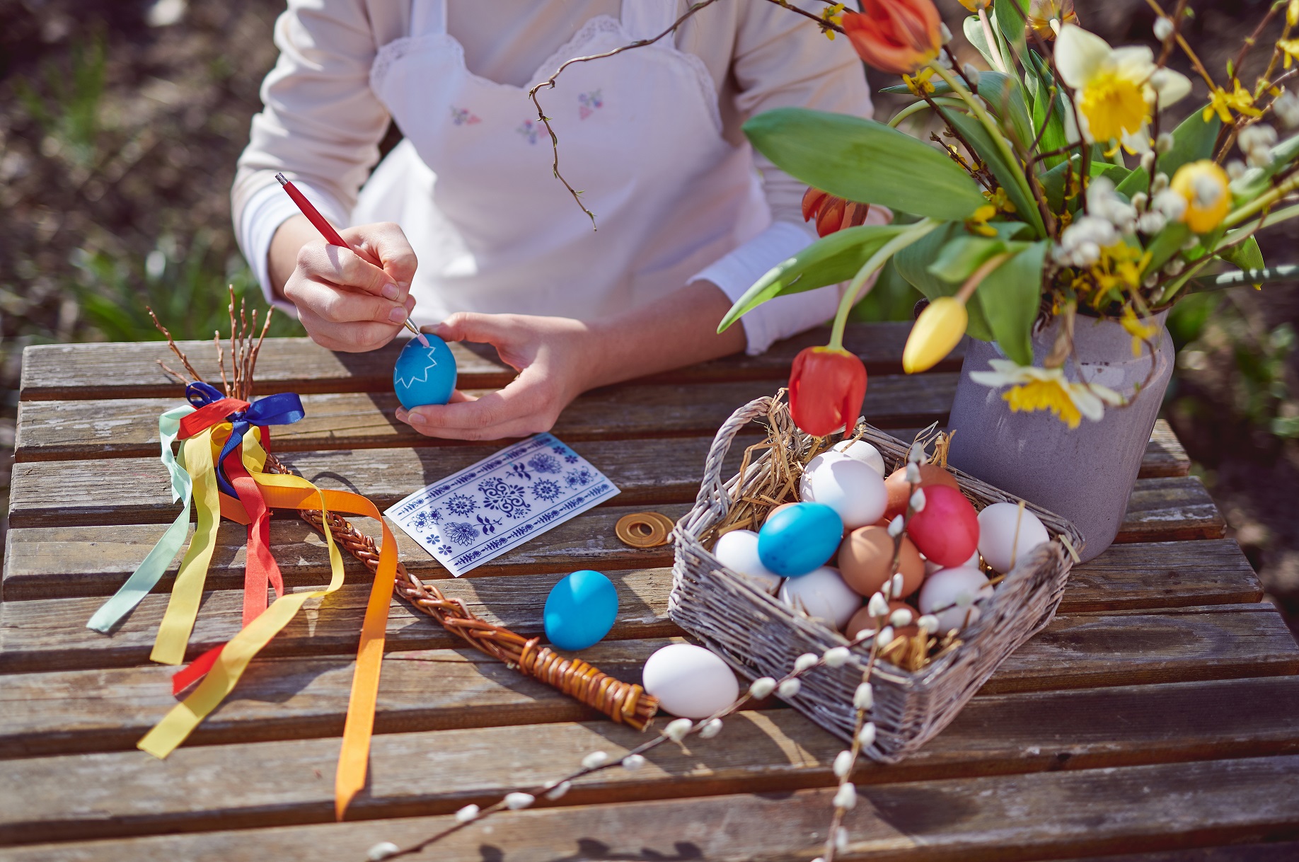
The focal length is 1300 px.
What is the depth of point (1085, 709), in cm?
83.5
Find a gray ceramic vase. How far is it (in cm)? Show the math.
Pixel: (1051, 445)
Opposite edges: (978, 476), (1171, 366)
Size in pixels = sqrt((1171 - 978)**2 + (476 - 366)**2) = 222 px
True size ~ 14.7 cm
Depth = focal length * true size / size in pixels = 1300 * 14.7 / 222 = 86.1 cm
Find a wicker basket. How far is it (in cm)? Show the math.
Pixel: (792, 632)
Opposite edges: (676, 574), (1014, 647)
Size in pixels = sqrt((1014 - 676)**2 + (647 - 574)**2) = 346 px
True size ~ 21.4 cm
Depth = focal length * true size / size in pixels = 1300 * 21.4 / 346 = 80.4 cm
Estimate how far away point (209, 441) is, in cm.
92.5
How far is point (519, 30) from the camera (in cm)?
110.0
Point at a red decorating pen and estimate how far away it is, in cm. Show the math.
Pixel: (332, 236)
Opposite edges: (276, 175), (427, 345)
Size in pixels = sqrt((427 - 276)**2 + (345 - 175)**2) = 227 px
True size ~ 16.4 cm
Depth = focal length * true size / size in pixels = 1300 * 16.4 / 227 = 93.9 cm
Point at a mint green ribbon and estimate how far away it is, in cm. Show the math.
Pixel: (164, 545)
Opposite edges: (107, 633), (192, 407)
Size in pixels = sqrt((192 - 107)**2 + (633 - 407)**2) = 241 px
True size ~ 16.3 cm
Depth = focal length * true size / size in pixels = 1300 * 16.3 / 241 = 87.9 cm
